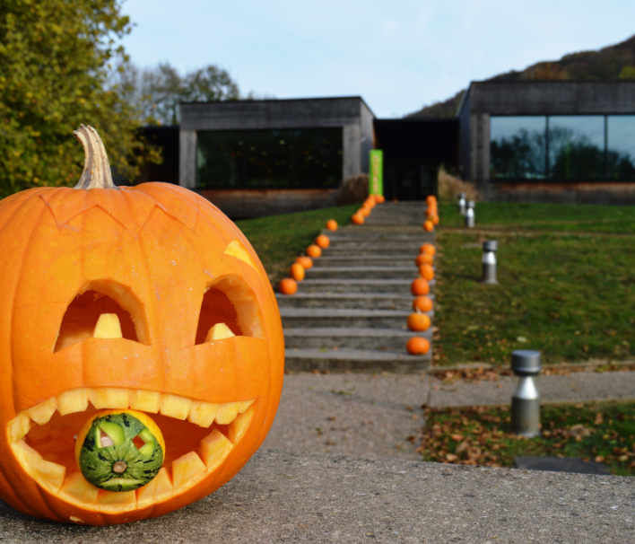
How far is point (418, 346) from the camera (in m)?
7.762
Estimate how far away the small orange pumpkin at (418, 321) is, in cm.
835.9
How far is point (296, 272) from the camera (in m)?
10.852
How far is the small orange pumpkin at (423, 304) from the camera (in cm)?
888.3
